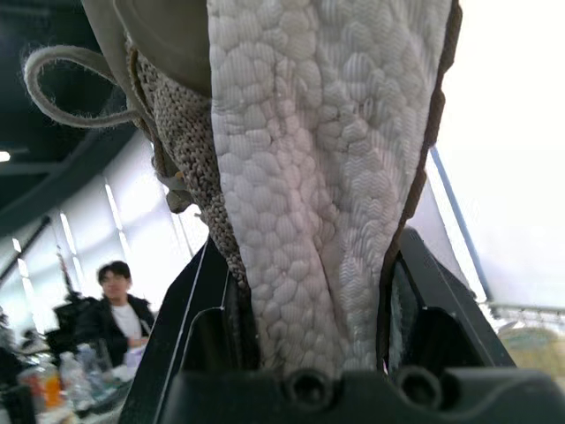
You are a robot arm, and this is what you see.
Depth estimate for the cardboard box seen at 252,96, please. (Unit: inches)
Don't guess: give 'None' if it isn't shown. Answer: None
Can you tell how far the spot at 157,339 is from the camera? (Unit: inches) Answer: 2.4
